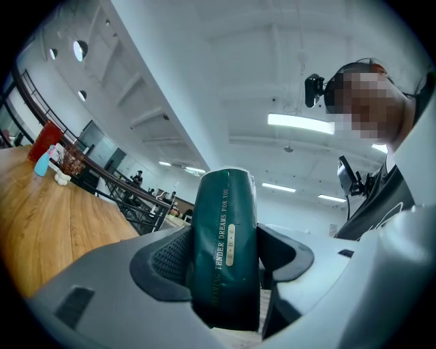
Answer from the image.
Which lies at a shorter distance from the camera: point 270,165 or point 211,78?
Point 211,78
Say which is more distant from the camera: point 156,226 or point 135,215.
Point 135,215
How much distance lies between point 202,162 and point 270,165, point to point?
Approximately 2.65 m
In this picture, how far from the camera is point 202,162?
Approximately 2.50 m
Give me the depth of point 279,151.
Approximately 3.05 m
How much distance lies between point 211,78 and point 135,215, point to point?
Approximately 3.68 m
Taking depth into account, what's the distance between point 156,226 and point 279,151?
Approximately 3.74 m
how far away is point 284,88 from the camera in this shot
Approximately 1.63 m
